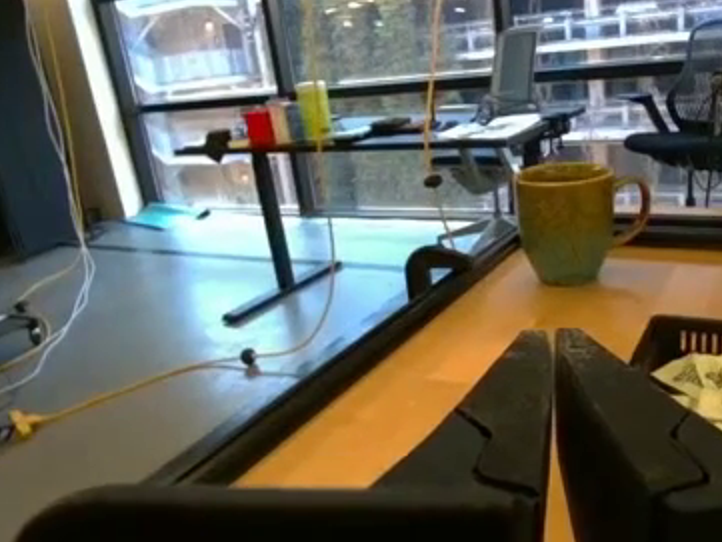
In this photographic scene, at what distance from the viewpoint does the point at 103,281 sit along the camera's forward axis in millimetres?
4395

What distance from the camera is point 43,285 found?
447.7 cm

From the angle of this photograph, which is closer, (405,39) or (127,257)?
(405,39)

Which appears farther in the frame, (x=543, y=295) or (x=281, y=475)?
(x=543, y=295)

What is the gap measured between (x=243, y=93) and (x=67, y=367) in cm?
218.3

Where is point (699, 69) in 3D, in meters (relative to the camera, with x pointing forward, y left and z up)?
(2.741, -1.559, 0.938)

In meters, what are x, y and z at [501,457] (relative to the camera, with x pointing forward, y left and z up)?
(0.062, -0.014, -0.018)

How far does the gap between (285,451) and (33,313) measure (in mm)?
3923

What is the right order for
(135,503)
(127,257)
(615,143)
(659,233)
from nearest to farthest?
(135,503)
(659,233)
(615,143)
(127,257)

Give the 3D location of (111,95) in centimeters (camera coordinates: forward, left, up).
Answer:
(510.2, 180.2, 130.4)

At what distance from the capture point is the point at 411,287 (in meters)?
0.746

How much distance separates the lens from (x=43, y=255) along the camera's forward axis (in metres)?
5.028

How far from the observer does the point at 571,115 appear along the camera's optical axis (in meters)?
2.856

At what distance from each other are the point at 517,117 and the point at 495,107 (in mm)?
175

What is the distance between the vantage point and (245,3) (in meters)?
4.288

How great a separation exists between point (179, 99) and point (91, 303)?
169.3 centimetres

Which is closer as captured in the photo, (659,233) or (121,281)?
(659,233)

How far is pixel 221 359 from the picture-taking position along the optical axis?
2973 millimetres

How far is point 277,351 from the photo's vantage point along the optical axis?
2.973m

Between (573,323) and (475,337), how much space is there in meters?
0.091

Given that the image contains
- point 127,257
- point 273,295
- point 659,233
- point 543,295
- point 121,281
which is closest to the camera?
point 543,295

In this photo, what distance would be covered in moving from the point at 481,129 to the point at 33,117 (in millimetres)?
3521

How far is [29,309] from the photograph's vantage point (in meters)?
4.055
